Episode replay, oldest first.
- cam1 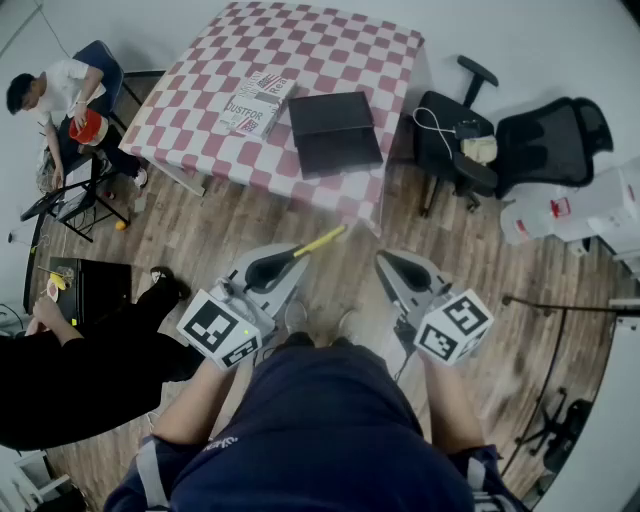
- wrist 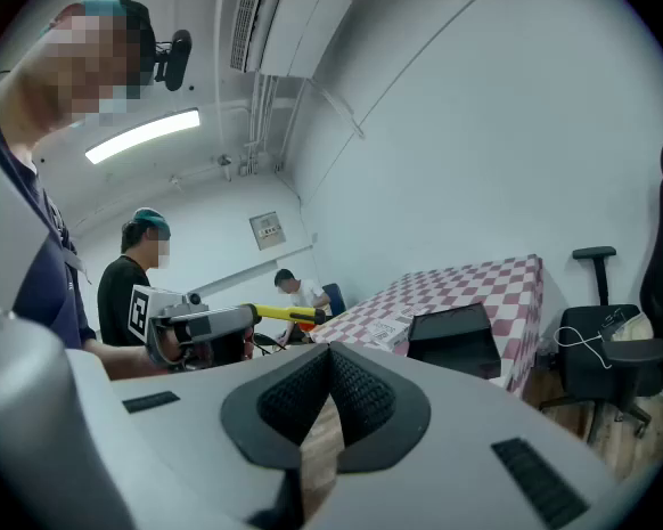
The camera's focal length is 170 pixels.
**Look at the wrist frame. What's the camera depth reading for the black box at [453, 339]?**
0.41 meters.

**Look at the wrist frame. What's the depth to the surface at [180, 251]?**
Estimated at 2.10 meters.

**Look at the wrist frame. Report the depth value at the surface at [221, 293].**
Somewhere near 2.30 meters.

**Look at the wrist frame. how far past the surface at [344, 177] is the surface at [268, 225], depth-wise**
0.97 meters farther.

